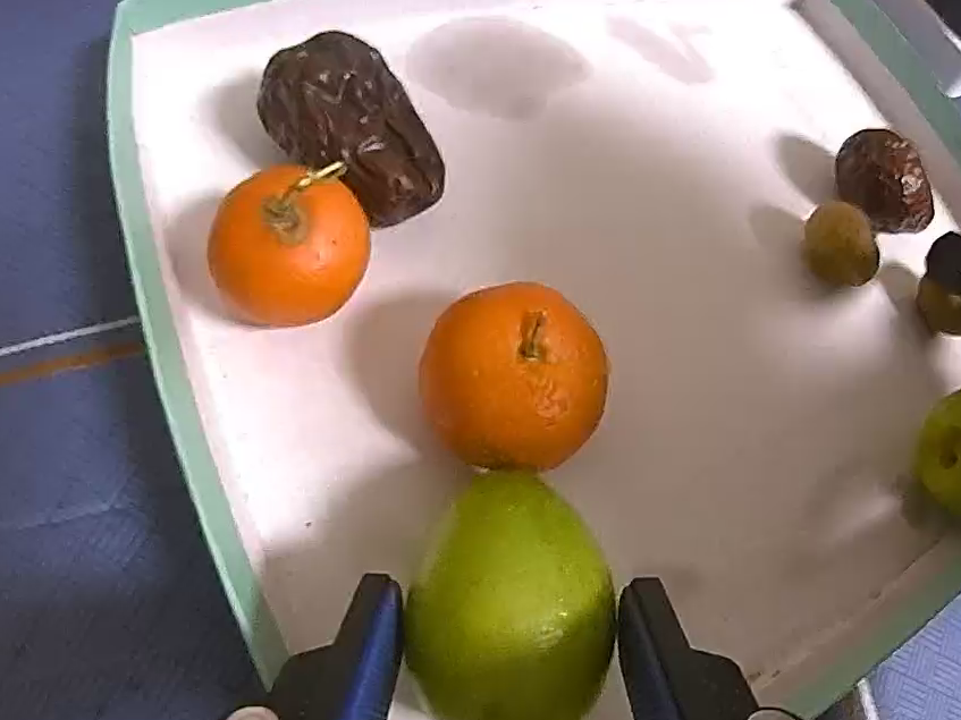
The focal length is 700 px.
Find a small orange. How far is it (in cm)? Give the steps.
Location: (512, 362)
Opposite edges: (419, 376), (607, 376)
Size in pixels = 607 − 419 = 188 px
Real size ≈ 3.8 cm
Depth = focal length × real size ÷ size in pixels = 700 × 3.8 ÷ 188 = 14.1 cm
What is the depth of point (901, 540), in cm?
17.6
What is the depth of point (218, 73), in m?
0.178
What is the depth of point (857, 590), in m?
0.167
